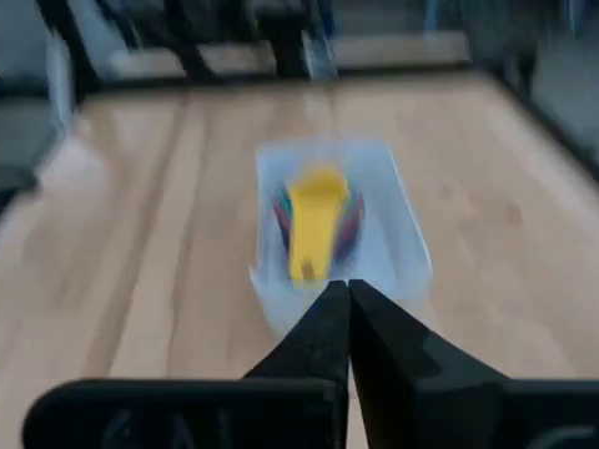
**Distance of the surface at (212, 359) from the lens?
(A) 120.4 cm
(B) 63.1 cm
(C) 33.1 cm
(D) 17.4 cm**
C

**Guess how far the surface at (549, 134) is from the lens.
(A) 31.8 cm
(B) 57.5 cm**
B

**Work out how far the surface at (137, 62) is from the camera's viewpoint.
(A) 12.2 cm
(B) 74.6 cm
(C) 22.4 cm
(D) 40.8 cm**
B

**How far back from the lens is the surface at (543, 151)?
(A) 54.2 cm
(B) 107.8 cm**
A

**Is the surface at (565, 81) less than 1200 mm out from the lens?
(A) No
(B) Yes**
A

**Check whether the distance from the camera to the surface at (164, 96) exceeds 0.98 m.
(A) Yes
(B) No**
B

